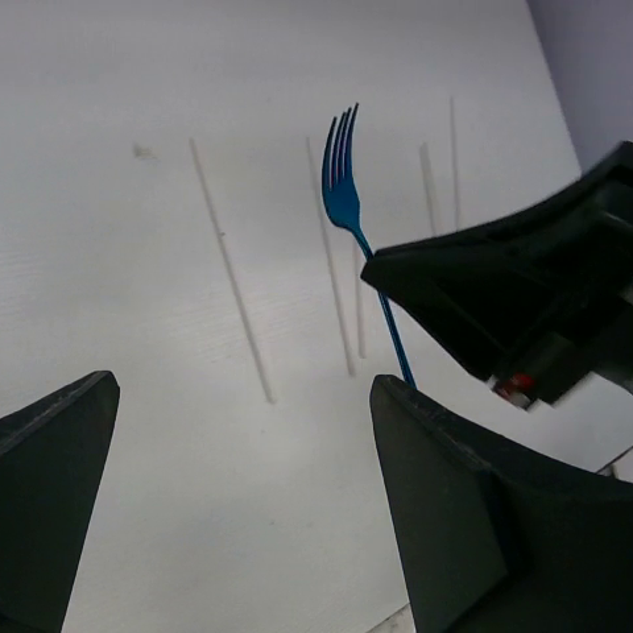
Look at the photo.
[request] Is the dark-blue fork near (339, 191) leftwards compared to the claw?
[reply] no
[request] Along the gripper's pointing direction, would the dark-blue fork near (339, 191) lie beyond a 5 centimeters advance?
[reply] yes
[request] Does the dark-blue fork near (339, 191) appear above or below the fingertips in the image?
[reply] above
